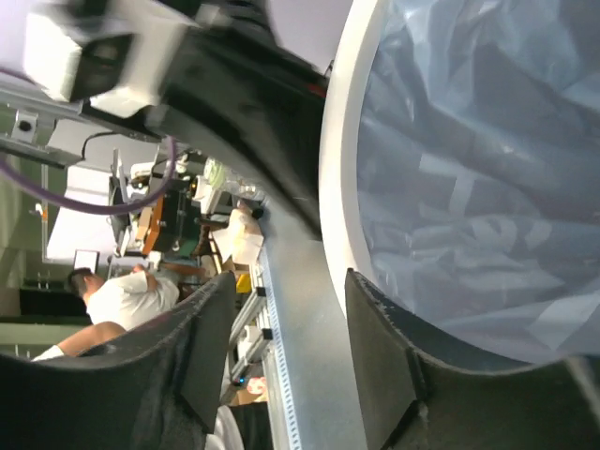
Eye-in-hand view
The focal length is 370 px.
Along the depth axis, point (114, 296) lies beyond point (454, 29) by two hundred forty-four centimetres.
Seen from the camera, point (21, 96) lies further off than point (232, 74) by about fifty-five centimetres.
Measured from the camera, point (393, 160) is twenty centimetres away.
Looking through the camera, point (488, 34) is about nineteen centimetres away.
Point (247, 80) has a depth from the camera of twenty centimetres.
